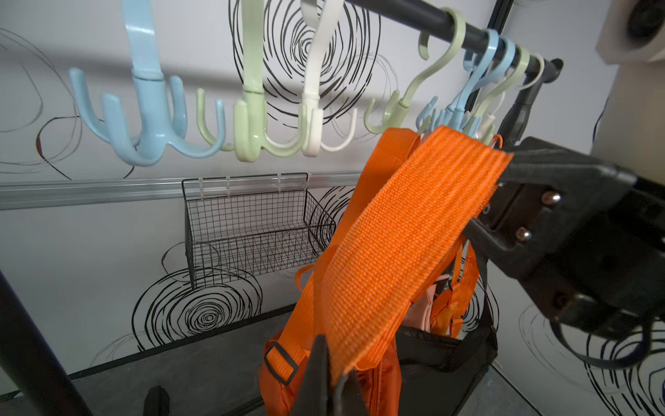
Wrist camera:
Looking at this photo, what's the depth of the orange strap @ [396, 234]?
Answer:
Roughly 9.8 cm
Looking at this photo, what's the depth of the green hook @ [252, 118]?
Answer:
Roughly 16.3 cm
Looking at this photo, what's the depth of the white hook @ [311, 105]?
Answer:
Roughly 18.2 cm
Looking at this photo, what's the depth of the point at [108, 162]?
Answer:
Roughly 40.9 cm
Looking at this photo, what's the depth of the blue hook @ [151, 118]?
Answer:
Roughly 13.7 cm
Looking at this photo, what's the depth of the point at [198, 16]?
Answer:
Roughly 37.2 cm
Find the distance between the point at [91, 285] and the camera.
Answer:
Roughly 49.0 cm
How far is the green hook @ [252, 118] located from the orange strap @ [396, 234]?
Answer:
Roughly 12.6 cm
